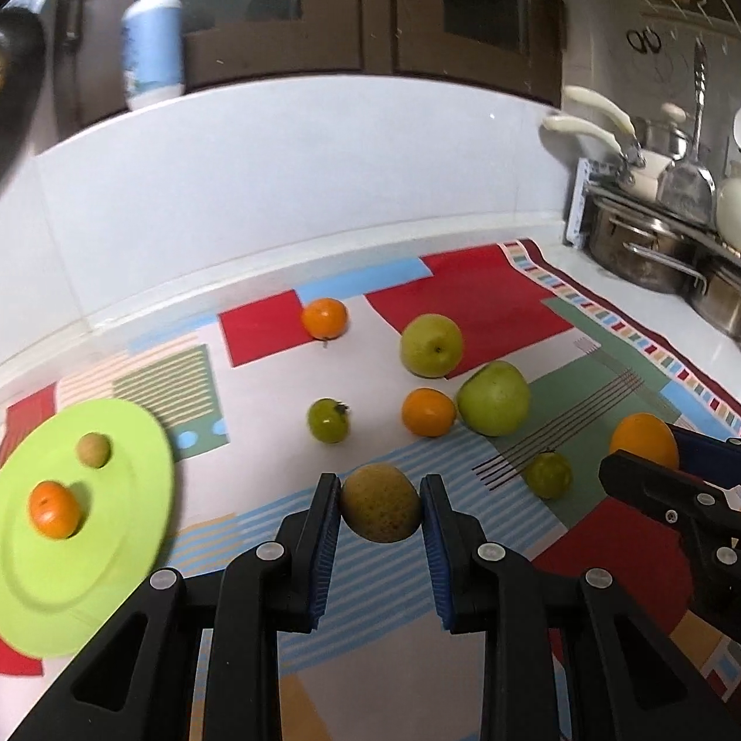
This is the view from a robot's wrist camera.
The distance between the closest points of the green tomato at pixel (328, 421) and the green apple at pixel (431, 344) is 6.5 cm.
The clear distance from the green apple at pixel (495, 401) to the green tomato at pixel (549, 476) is 2.8 cm.
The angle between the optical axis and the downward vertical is 50°.
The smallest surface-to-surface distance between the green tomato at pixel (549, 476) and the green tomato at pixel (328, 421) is 11.5 cm.
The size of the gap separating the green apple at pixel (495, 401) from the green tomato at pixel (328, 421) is 7.2 cm.
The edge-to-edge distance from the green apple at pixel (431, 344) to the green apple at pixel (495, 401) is 4.0 cm.
